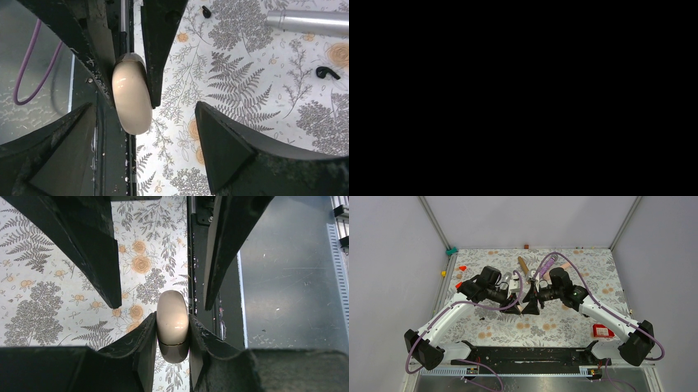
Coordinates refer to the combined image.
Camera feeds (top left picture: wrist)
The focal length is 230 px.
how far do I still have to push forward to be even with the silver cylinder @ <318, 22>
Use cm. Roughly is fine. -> I'd say 20cm.
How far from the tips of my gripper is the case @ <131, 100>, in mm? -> About 12mm from the case @ <131, 100>.
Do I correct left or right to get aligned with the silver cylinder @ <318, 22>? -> right
